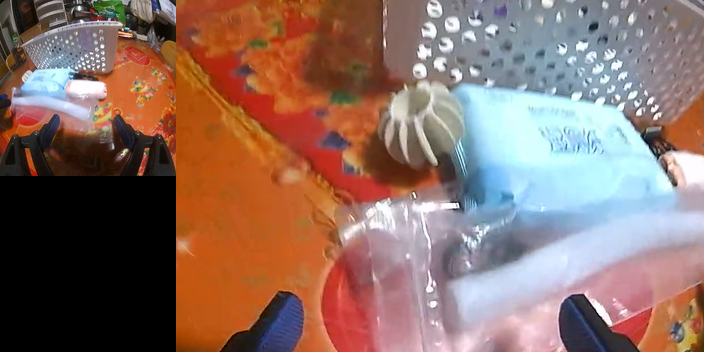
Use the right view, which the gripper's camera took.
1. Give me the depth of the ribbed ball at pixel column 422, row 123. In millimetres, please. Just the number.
159
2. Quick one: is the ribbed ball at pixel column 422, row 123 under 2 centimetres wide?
no
